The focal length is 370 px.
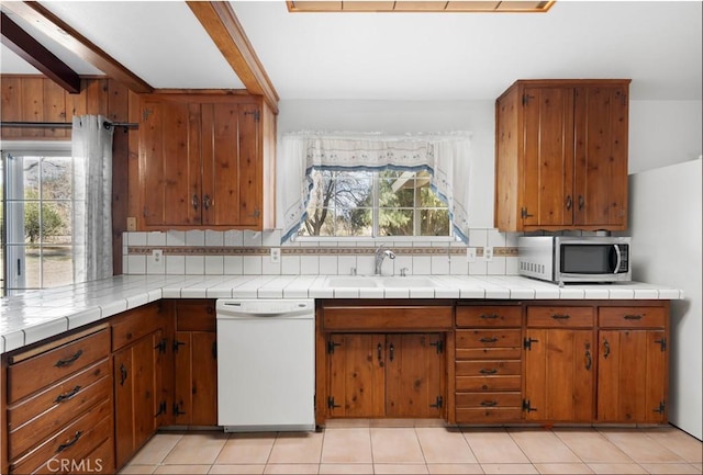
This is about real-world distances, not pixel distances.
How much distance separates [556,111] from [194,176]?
8.24 ft

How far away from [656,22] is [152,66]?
2741mm

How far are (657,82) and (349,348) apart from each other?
9.18ft

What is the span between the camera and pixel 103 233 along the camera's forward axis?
2625mm

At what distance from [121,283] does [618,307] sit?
10.2 ft

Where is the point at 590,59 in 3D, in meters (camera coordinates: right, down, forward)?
(1.45, -1.08, 2.26)

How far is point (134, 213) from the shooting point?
280 centimetres

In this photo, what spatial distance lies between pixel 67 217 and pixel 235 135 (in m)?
1.39

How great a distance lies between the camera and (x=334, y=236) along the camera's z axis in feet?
9.74

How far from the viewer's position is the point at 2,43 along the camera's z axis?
6.89 ft

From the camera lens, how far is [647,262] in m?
2.52

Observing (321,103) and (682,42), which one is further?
(321,103)

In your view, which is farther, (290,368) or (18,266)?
(18,266)

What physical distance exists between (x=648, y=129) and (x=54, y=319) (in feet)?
13.0

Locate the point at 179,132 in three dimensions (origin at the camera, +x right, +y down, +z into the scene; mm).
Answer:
(-1177, -722, 2557)

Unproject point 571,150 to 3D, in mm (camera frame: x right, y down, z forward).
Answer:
(1499, -591, 2543)

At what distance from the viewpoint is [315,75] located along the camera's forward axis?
2.46 metres

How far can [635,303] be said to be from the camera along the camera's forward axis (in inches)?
88.8

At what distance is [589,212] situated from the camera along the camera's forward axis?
2.56 metres

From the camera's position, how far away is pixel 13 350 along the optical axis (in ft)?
4.13
